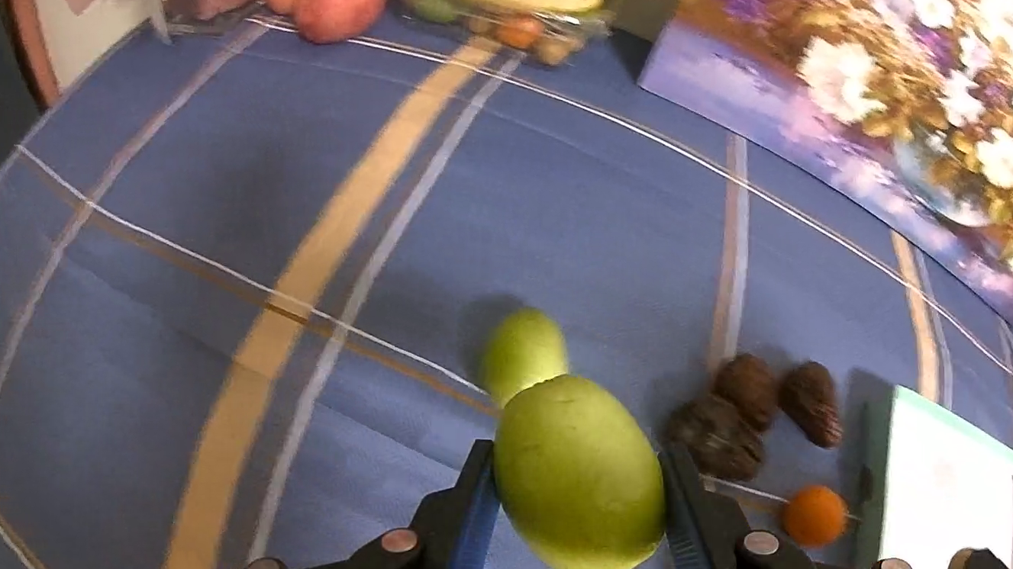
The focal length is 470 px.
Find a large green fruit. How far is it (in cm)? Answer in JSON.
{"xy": [575, 468], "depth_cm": 9.3}
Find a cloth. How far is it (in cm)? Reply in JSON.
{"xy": [232, 283], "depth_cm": 20.1}
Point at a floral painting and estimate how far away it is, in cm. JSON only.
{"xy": [860, 21], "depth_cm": 26.4}
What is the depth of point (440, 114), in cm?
28.6
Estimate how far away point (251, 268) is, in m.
0.208
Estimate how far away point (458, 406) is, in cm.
21.3
